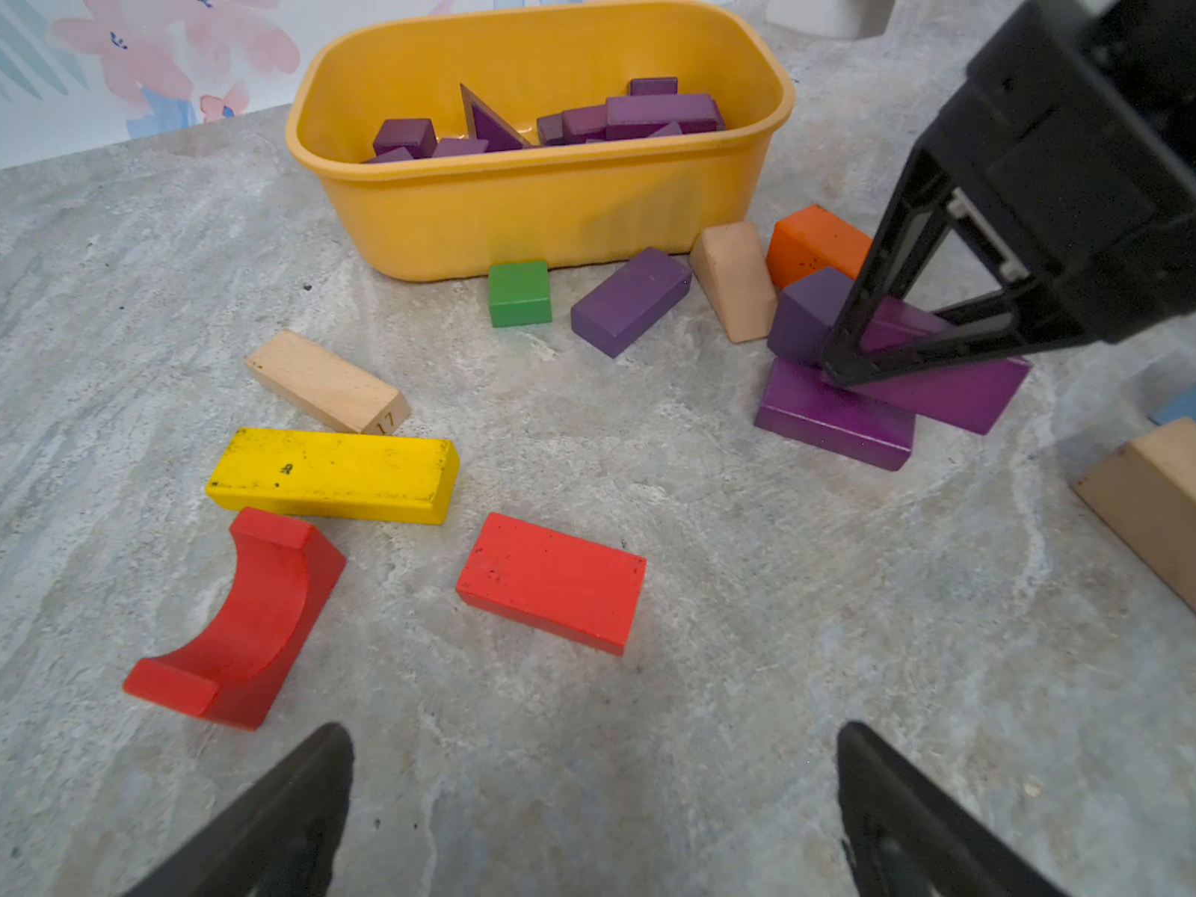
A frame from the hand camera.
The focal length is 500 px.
When painting this scene from back to front, would the green cube seen at (x=519, y=291) be painted after the tan block seen at (x=1176, y=506)?
No.
In a horizontally mirrored copy of this shot, the tan block seen at (x=1176, y=506) sits on which side of the green cube seen at (x=519, y=291), right or left?
Left.
If a robot asked for the rightmost of the green cube seen at (x=519, y=291) and the tan block seen at (x=1176, y=506) picked the green cube seen at (x=519, y=291), did it make a mistake?
Yes.
Flicking between left and right images of a stereo camera here, which would appear to jump less: the green cube seen at (x=519, y=291) or the tan block seen at (x=1176, y=506)?
The green cube.
